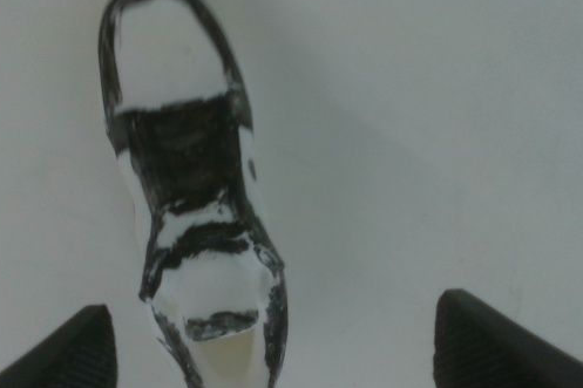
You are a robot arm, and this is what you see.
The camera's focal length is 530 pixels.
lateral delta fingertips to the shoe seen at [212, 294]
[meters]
0.020 m left
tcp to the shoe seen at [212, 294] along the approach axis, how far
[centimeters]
around 3.8 cm
